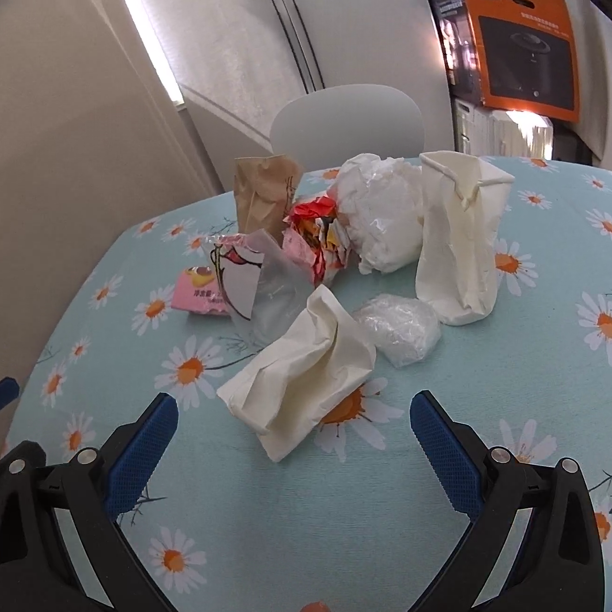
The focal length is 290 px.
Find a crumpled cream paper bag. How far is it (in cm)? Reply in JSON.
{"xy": [301, 377], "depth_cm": 12.7}
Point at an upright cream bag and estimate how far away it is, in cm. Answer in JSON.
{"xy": [462, 245], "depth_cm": 13.3}
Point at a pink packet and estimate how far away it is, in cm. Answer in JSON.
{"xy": [198, 294], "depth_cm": 21.2}
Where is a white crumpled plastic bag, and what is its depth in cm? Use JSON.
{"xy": [384, 217], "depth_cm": 15.7}
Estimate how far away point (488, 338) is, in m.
0.14
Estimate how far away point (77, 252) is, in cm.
36.8
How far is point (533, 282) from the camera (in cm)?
15.2
